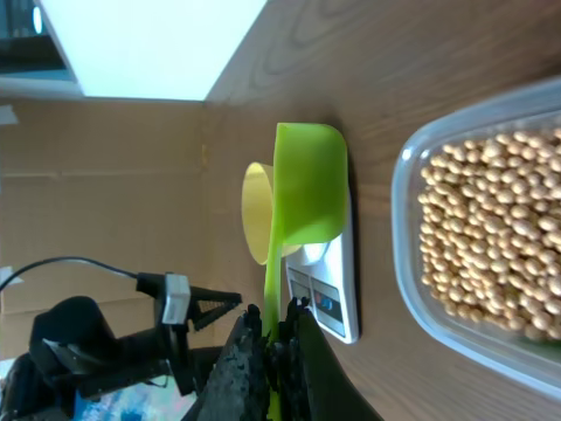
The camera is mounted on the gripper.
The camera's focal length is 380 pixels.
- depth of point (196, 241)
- about 119.2 cm
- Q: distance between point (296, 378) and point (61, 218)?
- about 118.2 cm
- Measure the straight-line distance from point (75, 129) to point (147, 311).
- about 58.3 cm
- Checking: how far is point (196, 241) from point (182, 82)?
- about 47.9 cm
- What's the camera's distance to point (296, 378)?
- about 6.6 cm
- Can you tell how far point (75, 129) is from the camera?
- about 106.9 cm
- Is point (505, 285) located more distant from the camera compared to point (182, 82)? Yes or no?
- no
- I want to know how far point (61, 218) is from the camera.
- about 106.3 cm
